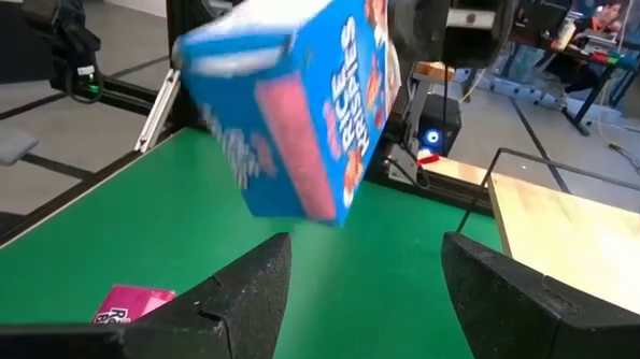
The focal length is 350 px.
Work out how far the gripper fingertips are from the blue box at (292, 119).
About 1.8 in from the blue box.

